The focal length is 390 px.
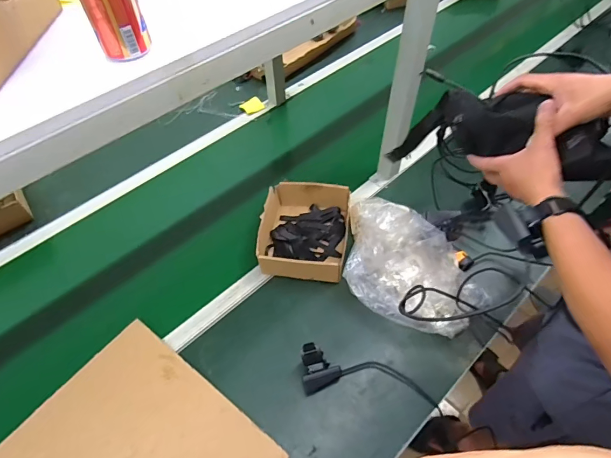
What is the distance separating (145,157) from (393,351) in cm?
87.9

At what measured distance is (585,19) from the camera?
144.3 cm

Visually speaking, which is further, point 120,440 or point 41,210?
point 41,210

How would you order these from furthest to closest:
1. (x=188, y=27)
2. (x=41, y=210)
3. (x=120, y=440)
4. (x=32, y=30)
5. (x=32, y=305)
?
(x=32, y=305)
(x=41, y=210)
(x=120, y=440)
(x=188, y=27)
(x=32, y=30)

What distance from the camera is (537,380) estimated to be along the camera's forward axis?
66.0 centimetres

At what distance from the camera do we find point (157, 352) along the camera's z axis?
75.2 cm

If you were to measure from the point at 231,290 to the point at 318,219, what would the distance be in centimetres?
26.6

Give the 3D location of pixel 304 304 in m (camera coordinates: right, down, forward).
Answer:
(-0.002, 0.153, 0.801)

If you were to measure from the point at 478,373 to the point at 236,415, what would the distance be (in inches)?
43.94

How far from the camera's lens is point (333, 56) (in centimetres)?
151.5

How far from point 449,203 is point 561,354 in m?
0.429

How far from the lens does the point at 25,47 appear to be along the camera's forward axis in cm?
45.8

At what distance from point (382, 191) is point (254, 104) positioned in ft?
1.616

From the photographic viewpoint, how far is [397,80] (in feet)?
2.577

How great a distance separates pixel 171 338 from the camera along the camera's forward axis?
77.8cm

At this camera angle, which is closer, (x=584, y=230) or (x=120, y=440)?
(x=584, y=230)

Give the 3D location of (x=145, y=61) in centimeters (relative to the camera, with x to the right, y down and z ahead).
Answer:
(-20.4, -21.3, 50.0)

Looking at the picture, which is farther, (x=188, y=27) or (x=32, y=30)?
(x=188, y=27)

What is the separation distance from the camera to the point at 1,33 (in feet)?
1.386

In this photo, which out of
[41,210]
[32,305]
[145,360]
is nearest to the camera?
[145,360]

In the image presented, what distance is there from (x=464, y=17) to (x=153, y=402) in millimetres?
1836

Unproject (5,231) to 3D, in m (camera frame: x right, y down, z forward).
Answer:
(-0.728, 0.007, 0.951)

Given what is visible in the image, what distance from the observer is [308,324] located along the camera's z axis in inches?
30.60
